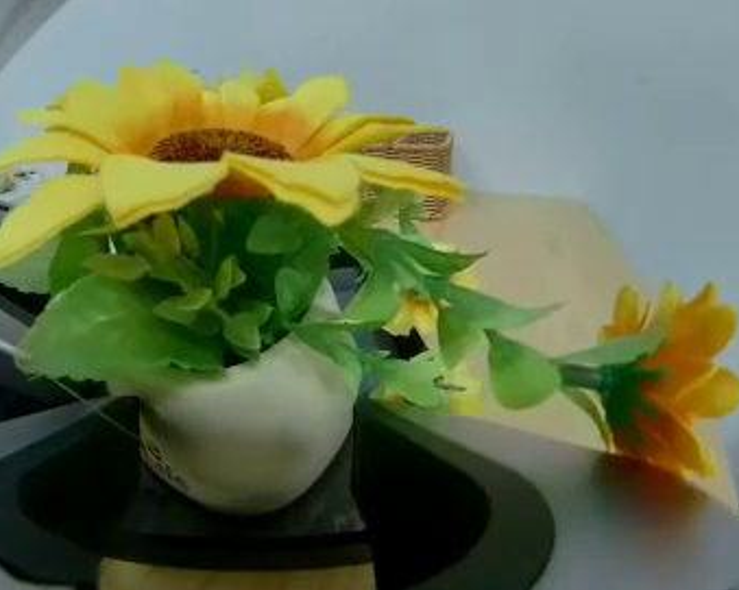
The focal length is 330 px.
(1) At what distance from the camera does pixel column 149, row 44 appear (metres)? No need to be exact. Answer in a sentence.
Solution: It's 0.47 m away.
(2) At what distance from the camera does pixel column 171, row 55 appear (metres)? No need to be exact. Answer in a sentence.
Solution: It's 0.48 m away.
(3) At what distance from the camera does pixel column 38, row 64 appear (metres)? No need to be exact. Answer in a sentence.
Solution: It's 0.54 m away.
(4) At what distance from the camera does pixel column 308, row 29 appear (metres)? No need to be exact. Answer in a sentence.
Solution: It's 0.42 m away.
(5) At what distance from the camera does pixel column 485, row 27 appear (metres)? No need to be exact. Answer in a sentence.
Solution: It's 0.37 m away.
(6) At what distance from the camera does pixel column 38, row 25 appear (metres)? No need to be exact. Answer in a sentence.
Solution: It's 0.46 m away.
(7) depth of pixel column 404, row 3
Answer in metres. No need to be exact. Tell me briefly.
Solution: Approximately 0.37 m.
